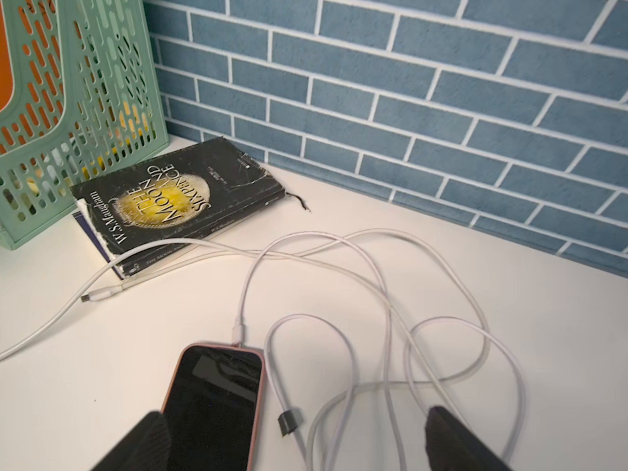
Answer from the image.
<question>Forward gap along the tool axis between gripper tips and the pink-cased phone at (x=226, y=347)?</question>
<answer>approximately 0.152 m</answer>
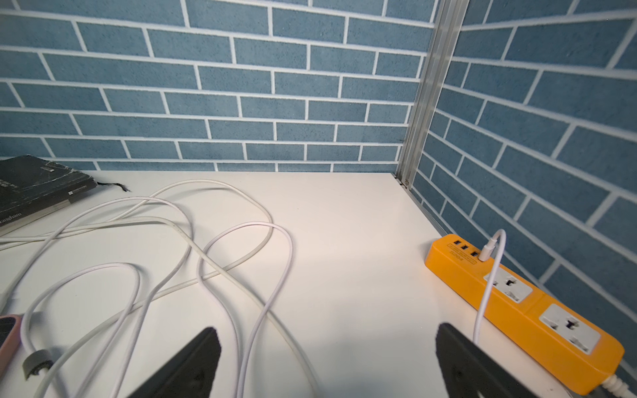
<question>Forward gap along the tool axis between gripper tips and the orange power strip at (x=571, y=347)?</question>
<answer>approximately 0.056 m</answer>
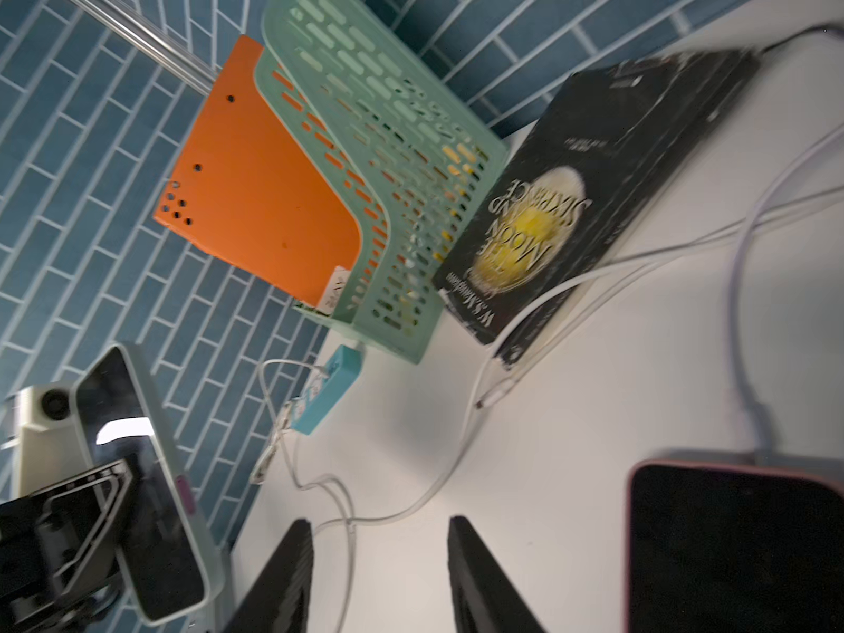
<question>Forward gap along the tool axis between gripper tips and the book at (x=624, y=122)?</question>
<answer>approximately 0.219 m</answer>
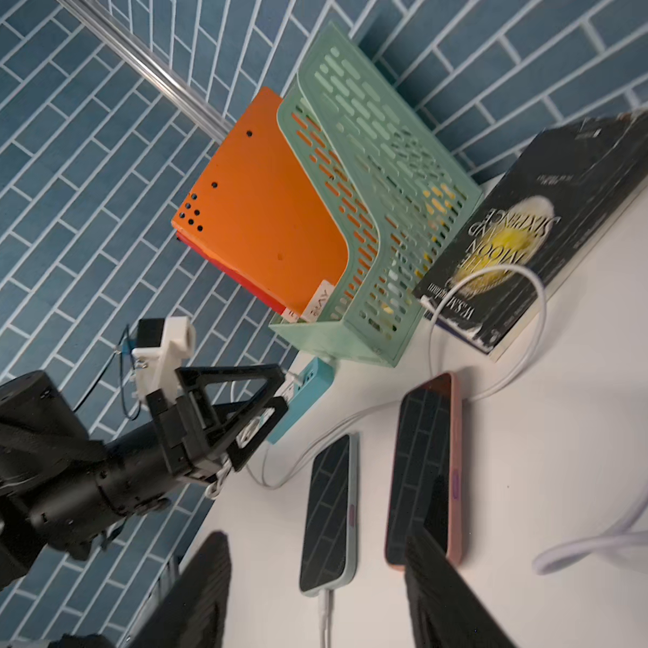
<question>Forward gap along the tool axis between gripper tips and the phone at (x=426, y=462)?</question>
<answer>approximately 0.159 m</answer>
